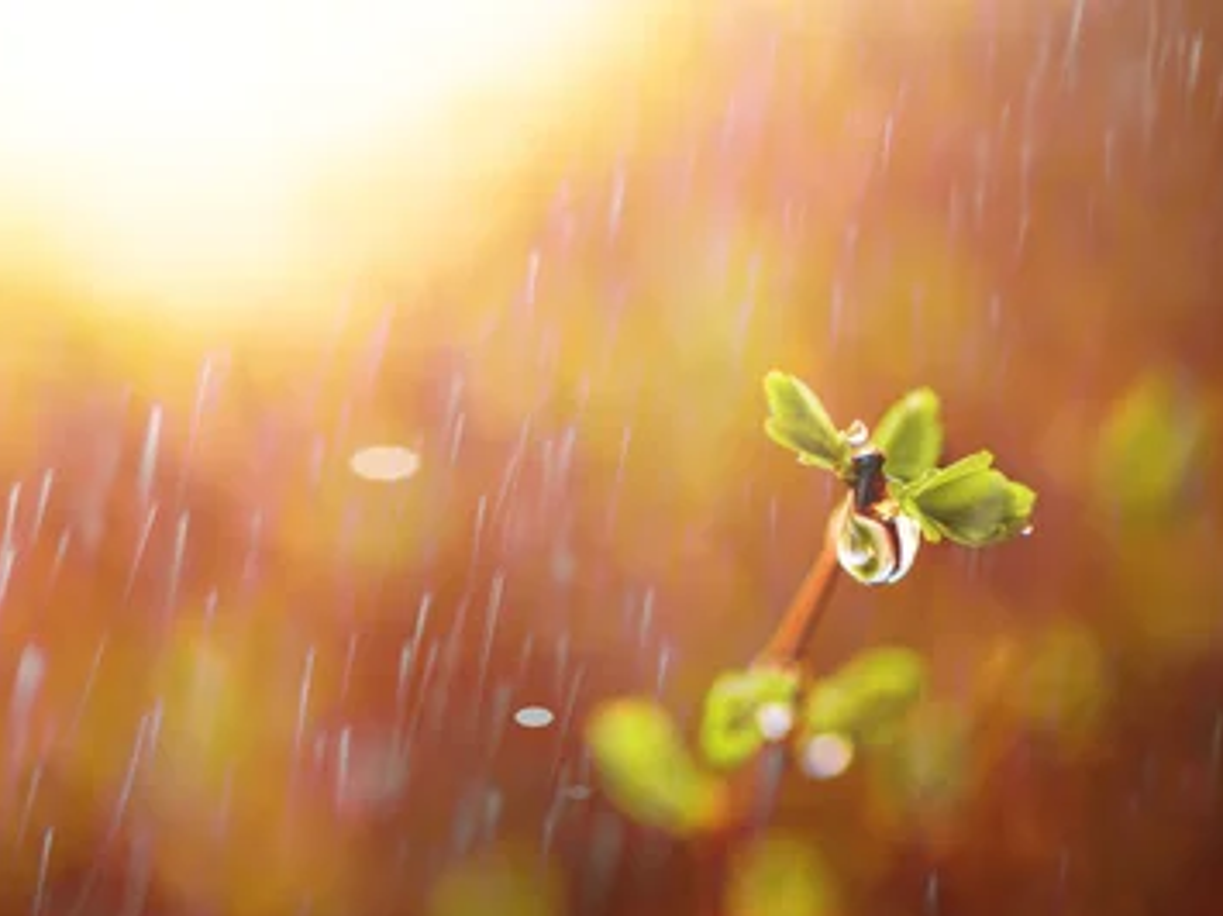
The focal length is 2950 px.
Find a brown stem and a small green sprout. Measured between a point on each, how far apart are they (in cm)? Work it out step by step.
Brown stem: pixel (804, 611), depth ≈ 22.3 cm
Small green sprout: pixel (742, 731), depth ≈ 22.4 cm
Difference in the image plane ≈ 1.0 cm
Depth difference = 22.4 - 22.3 = 0.1 cm
Straight-line distance = √(difference in the image plane² + depth difference²) = √(1.0² + 0.1²) = 1.0 cm
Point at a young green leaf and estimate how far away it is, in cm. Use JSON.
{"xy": [969, 504], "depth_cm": 20.8}
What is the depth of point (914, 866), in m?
0.222
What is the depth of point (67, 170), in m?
0.228
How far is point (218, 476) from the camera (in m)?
0.227
